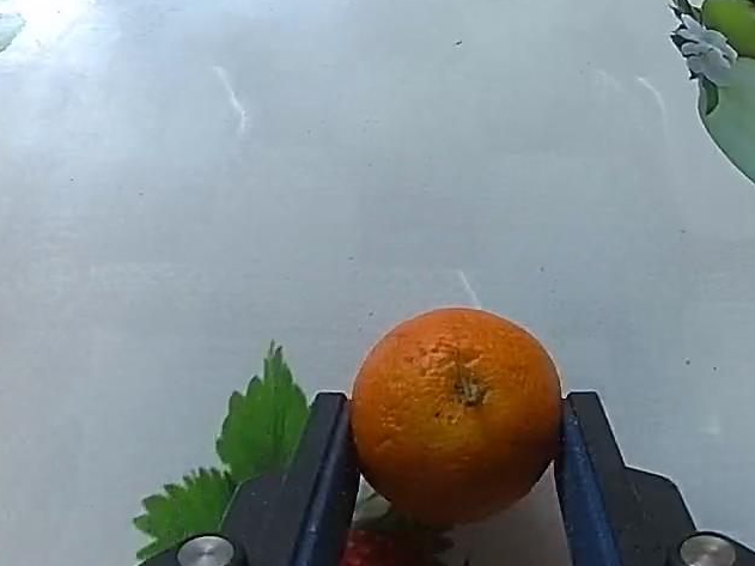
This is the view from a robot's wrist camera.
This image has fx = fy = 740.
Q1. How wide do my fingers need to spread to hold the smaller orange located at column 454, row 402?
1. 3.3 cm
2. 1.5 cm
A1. 1

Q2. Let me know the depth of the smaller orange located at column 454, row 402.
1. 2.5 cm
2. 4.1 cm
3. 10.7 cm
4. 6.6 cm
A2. 3

